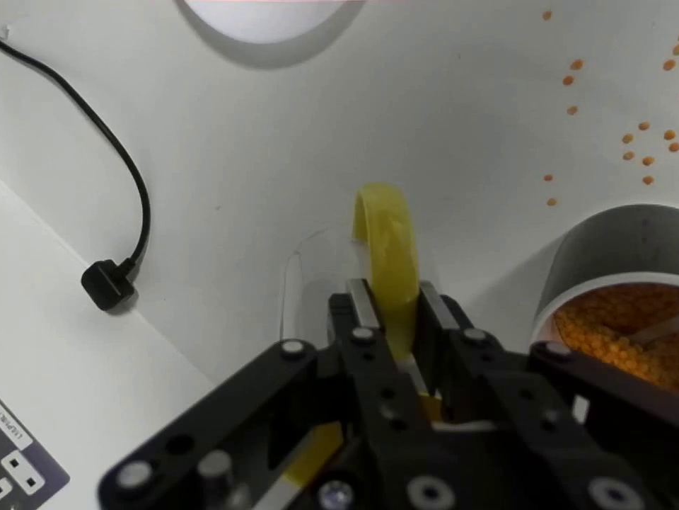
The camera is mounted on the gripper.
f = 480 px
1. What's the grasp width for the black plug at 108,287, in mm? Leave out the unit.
58
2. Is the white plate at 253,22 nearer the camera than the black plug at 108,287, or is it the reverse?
white plate
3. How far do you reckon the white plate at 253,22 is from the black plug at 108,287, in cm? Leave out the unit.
30.9
